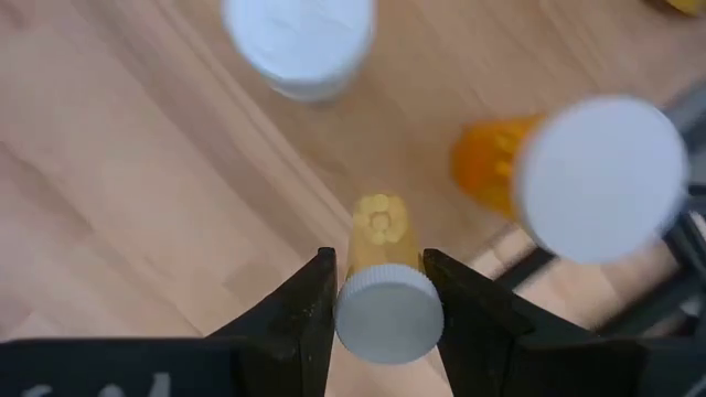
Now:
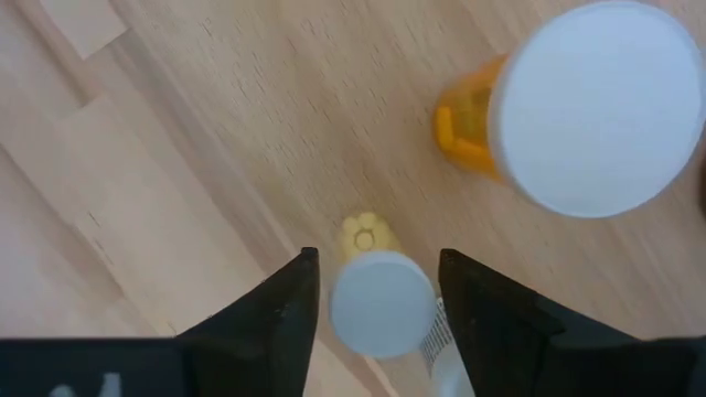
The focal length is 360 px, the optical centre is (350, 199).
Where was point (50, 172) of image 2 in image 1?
out of view
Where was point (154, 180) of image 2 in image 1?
[107, 104]
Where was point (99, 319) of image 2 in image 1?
[71, 258]
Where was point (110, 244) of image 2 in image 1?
[71, 177]
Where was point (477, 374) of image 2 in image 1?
on the gripper
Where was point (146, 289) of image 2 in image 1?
[114, 221]
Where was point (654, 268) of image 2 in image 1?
[585, 45]
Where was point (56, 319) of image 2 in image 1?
[27, 263]
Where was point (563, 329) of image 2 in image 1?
on the gripper
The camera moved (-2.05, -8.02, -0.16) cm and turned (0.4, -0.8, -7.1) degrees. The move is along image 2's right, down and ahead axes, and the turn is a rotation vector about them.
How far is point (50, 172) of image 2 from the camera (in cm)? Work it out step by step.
Same point in image 1: out of view, so can't triangulate
Depth ≈ 28.0 cm
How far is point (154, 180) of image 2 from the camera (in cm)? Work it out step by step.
Same point in image 1: (107, 104)
Lens distortion: small
Without the rotation = (107, 104) rotated by (-0.4, 0.8, 7.1) degrees = (128, 79)
Parallax in y = 79 - 180 = -101 px
Pixels from centre = 79 - 199 = -120 px
Depth = (focal length * move down - pixels from centre * move ahead) / parallax = (360 * (-8.02) - (-120) * (-0.16)) / (-101) = (-2887.2 - 19.2) / (-101) = -2906.4 / (-101) = 28.8 cm
